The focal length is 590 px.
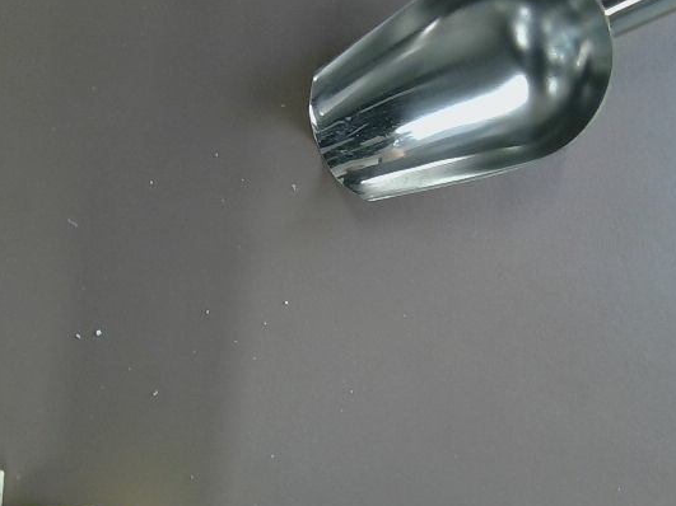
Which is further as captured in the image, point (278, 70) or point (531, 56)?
point (278, 70)

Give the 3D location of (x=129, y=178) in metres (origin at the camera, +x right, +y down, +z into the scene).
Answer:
(-0.111, -0.040, 0.318)

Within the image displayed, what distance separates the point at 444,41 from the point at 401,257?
11.5 cm

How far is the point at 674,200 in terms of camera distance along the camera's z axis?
12.53 inches

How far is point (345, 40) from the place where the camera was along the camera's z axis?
12.20 inches

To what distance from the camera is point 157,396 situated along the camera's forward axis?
33.1 cm

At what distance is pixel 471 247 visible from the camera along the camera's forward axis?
32.2cm

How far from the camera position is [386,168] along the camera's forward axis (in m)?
0.30

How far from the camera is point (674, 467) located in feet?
1.10

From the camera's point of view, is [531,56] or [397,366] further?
[397,366]

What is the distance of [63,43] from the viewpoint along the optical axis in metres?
0.31

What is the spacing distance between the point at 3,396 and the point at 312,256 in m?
0.19

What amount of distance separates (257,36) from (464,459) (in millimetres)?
260

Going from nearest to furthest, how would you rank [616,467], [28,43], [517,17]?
[517,17] < [28,43] < [616,467]

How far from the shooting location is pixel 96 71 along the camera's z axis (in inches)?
12.29

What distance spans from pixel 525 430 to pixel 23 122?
0.32 meters

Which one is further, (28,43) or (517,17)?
(28,43)

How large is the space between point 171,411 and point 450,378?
15.6cm

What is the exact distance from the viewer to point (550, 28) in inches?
10.98

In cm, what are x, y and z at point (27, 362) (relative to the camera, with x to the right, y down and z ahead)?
(-16.9, 6.0, 33.0)

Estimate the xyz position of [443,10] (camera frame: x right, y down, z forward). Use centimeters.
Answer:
(5.1, -11.7, 28.0)

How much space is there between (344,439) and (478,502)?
86mm

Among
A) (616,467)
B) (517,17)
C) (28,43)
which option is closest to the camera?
(517,17)
